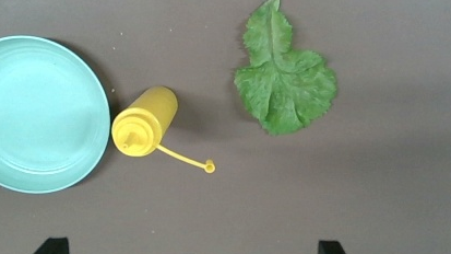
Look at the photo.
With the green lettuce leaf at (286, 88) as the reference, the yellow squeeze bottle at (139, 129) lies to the left in the picture.
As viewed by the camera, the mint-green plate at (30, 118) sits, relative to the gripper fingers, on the left.
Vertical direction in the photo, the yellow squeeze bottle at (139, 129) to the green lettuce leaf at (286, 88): up.
